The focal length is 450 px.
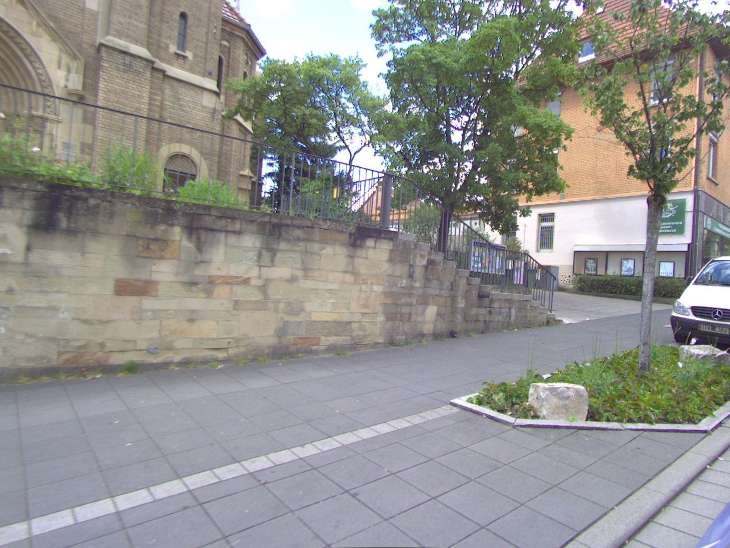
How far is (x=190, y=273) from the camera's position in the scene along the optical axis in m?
6.03

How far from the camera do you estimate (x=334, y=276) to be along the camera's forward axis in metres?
7.08

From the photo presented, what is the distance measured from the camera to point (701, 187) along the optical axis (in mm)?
18283

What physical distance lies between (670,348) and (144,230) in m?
8.20

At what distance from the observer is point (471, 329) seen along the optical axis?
908cm

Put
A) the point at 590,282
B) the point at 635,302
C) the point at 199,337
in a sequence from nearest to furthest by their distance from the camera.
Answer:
the point at 199,337
the point at 635,302
the point at 590,282

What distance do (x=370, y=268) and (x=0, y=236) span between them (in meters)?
4.66

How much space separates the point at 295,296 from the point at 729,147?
78.1 feet

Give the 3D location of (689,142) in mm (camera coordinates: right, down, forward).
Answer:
(3843, -1502, 5160)

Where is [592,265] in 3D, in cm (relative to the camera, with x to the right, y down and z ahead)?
(1111, -39, 2155)

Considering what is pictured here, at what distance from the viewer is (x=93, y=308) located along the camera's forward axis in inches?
217

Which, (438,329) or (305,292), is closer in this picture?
(305,292)

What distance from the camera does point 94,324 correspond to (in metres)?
5.51

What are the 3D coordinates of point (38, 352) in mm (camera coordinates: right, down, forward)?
(-3633, 843, 5249)

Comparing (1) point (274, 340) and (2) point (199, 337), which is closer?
(2) point (199, 337)

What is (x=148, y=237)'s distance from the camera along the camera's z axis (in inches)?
226

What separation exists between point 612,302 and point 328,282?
564 inches

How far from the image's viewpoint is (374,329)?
7534 millimetres

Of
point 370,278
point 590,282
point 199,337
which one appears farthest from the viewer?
point 590,282

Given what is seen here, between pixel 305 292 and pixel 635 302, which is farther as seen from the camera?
pixel 635 302

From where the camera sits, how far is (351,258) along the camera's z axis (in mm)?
7213

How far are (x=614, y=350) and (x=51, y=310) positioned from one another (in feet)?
27.2

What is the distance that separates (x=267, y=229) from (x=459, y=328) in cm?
432
